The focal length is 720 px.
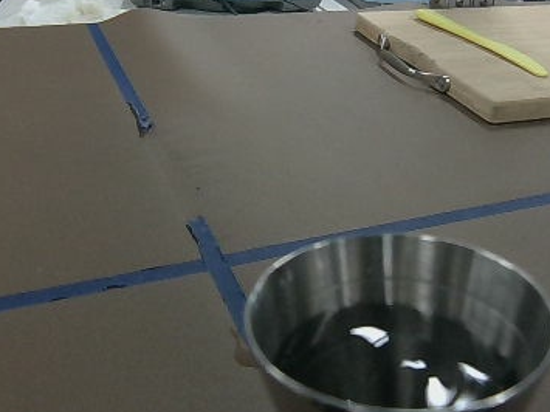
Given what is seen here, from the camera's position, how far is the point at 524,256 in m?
0.36

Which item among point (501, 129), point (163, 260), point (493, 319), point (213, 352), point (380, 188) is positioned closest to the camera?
point (493, 319)

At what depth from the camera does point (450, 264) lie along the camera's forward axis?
0.20m

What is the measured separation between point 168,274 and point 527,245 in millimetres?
182

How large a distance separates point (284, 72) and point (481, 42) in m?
0.17

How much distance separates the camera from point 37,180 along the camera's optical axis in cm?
41.1

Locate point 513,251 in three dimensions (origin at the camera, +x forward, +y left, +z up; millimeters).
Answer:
(363, -122, -24)

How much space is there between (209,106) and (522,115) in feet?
0.73

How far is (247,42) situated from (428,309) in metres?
0.47

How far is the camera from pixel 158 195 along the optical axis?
1.313ft

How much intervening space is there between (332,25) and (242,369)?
19.04 inches

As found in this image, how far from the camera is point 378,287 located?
207mm

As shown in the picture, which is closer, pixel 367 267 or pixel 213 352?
pixel 367 267

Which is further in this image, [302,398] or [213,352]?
[213,352]

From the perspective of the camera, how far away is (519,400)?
15.7cm

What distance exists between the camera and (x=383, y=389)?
0.20 metres

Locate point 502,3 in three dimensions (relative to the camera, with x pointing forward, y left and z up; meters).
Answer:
(0.772, -0.253, 0.224)

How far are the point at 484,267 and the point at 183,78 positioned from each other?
0.40m

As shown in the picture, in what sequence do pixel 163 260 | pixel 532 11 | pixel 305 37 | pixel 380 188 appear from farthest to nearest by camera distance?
pixel 532 11 → pixel 305 37 → pixel 380 188 → pixel 163 260

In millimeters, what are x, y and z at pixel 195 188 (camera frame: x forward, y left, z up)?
(408, 44, 10)

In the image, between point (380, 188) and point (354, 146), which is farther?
point (354, 146)

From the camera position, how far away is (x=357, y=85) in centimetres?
55.9

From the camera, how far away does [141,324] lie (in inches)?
12.14
